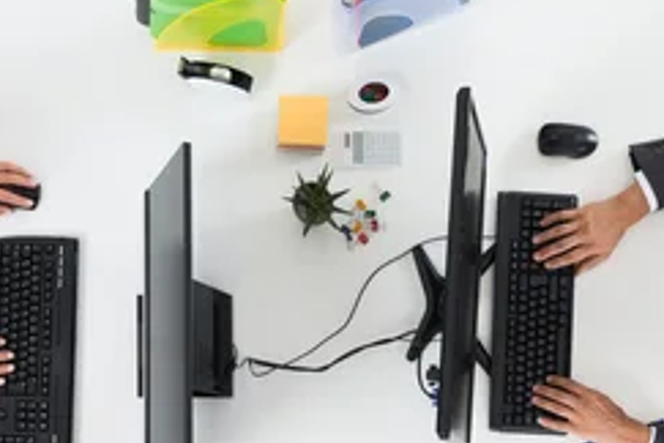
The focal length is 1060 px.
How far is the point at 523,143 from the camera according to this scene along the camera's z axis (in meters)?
2.07

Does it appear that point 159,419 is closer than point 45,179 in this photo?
Yes

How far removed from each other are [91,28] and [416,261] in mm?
775

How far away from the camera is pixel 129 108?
6.69 ft

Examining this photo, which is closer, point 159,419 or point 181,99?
point 159,419

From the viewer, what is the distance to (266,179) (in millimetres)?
2033

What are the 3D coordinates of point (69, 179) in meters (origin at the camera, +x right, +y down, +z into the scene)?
(-0.51, -0.08, 2.03)

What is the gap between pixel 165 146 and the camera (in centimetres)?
204

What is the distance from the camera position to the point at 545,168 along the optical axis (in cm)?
206

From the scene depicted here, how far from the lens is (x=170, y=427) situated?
5.43ft

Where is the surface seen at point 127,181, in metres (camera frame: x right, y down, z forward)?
(-0.40, -0.08, 2.02)

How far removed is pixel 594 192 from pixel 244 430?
0.81 m

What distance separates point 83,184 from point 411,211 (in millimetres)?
635

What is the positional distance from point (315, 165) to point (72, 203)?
0.48 metres

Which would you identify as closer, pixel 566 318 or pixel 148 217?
pixel 148 217

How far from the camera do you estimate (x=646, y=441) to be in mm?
1933

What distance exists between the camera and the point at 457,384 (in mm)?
1708

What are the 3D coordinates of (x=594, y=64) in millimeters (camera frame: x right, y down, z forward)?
(509, -305, 2088)

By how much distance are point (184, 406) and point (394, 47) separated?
84cm

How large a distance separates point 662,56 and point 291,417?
1.00 m

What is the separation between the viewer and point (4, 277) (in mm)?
1971
